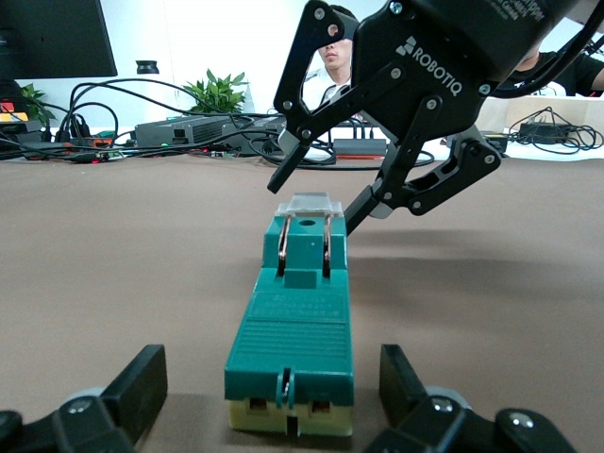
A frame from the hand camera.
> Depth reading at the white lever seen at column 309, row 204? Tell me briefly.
Maybe 0.218 metres.
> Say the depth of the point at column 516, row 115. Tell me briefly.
0.886 metres, roughly.
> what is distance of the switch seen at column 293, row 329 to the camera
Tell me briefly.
About 0.140 metres.
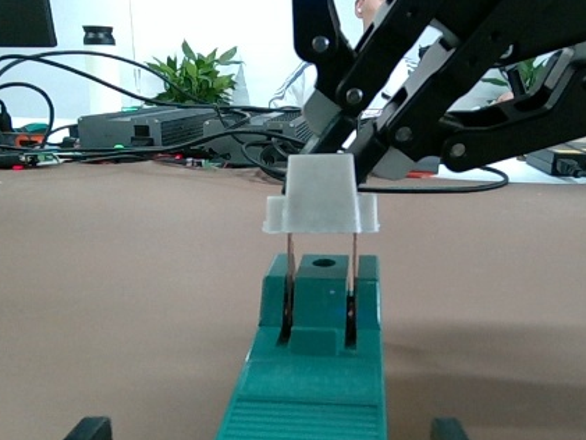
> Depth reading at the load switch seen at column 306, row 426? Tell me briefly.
Maybe 0.138 metres.
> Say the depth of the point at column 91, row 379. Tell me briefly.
0.213 metres, roughly.
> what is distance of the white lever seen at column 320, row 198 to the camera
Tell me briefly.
About 0.168 metres.
